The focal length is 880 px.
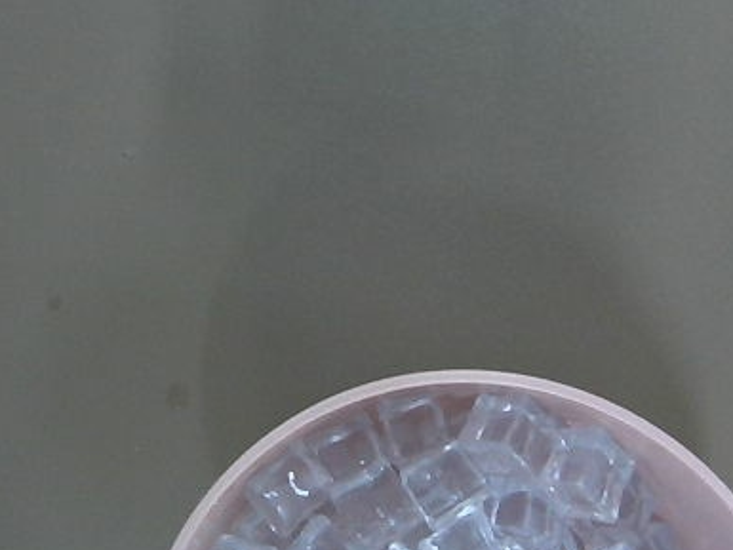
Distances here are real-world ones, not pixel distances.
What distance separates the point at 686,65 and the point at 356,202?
0.471 ft

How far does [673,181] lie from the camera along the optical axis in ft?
1.184

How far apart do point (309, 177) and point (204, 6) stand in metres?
0.084

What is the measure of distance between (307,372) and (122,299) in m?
0.083

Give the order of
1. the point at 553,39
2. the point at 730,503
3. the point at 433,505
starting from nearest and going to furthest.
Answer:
the point at 730,503, the point at 433,505, the point at 553,39

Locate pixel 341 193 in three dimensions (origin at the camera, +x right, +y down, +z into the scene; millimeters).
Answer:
(-10, -34, 363)

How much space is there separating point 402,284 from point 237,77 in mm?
110

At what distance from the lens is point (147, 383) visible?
1.204 feet

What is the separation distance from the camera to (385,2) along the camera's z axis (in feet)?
1.182

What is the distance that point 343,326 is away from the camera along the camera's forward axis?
365mm

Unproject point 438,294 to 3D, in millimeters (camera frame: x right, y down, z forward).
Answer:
(30, 8, 364)

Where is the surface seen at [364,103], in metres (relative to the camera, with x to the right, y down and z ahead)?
(-0.001, -0.071, 0.362)

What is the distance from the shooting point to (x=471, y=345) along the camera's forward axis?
0.365 meters

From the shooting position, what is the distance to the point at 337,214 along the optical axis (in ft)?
1.193

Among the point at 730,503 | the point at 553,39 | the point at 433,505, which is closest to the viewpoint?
the point at 730,503

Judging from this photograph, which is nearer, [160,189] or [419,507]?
[419,507]

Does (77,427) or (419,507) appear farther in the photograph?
(77,427)

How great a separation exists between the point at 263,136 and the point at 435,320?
0.104 meters

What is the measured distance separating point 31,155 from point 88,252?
48 mm

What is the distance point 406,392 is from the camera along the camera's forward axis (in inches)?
12.04

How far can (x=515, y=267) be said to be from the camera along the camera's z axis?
1.192ft

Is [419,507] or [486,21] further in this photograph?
[486,21]

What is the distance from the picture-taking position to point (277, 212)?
14.33 inches
